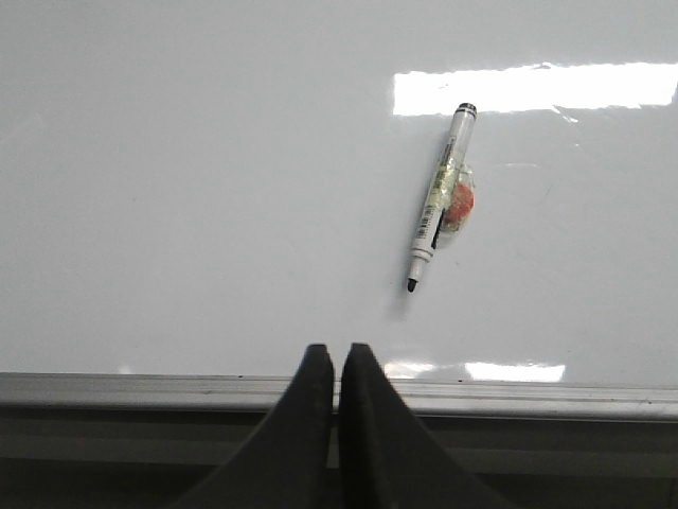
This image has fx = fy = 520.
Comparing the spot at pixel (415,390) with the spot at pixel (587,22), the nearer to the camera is the spot at pixel (415,390).
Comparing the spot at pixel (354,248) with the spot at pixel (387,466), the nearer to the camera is the spot at pixel (387,466).
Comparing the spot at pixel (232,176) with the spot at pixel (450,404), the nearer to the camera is the spot at pixel (450,404).
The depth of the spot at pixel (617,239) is 35 cm.
